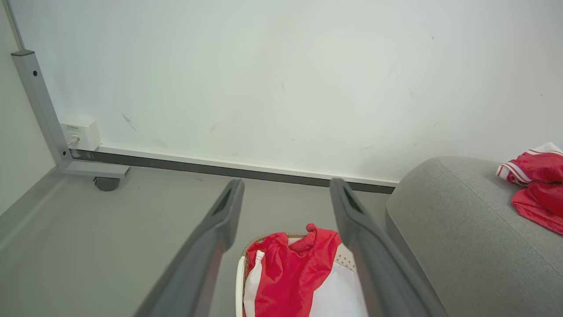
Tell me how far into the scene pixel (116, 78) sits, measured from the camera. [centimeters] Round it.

61 cm

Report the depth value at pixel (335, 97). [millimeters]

698 mm

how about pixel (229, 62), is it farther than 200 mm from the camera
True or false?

true

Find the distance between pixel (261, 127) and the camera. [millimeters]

740 mm

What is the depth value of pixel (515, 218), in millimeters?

405 mm

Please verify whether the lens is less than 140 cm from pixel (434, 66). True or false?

true

